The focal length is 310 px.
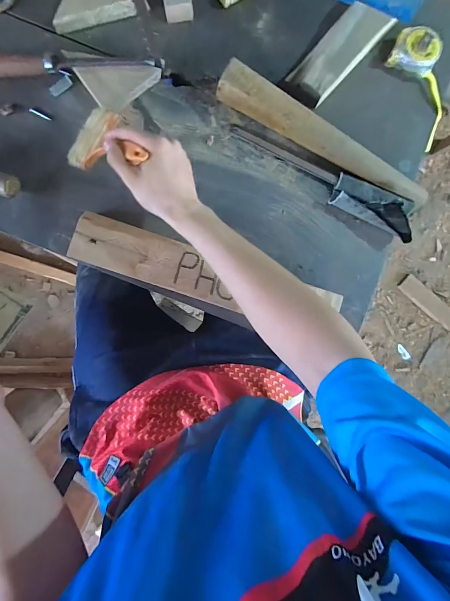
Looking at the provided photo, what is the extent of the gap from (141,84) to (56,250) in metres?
0.284

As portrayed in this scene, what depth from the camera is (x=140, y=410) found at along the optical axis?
46.4cm

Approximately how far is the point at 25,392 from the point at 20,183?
85.0 cm

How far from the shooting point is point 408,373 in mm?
1361

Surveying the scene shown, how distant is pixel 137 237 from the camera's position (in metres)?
0.434

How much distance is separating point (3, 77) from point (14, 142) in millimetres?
98

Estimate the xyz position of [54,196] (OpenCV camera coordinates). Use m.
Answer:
(-0.262, -0.161, 0.459)

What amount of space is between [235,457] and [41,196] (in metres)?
0.450

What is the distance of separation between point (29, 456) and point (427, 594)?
0.385m

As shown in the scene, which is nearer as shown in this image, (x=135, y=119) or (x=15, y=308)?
(x=15, y=308)

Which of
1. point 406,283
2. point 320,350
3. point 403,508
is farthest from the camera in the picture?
point 406,283

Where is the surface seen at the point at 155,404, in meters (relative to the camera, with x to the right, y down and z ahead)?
(-0.105, 0.153, 0.476)

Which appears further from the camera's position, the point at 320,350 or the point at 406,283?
the point at 406,283

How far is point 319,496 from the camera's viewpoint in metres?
0.251

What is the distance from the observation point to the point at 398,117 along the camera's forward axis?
0.515 metres

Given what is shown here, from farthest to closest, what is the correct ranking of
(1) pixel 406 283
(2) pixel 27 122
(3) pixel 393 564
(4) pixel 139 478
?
1. (1) pixel 406 283
2. (2) pixel 27 122
3. (4) pixel 139 478
4. (3) pixel 393 564

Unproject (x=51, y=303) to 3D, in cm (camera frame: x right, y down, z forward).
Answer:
(-65.1, 0.7, 114.6)

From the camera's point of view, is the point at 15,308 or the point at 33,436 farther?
the point at 33,436

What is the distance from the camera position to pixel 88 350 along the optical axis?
531 millimetres

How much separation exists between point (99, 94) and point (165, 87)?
0.106m

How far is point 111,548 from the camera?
28.9cm

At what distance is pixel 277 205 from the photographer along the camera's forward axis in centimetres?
49.6

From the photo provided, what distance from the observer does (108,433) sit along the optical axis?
475mm
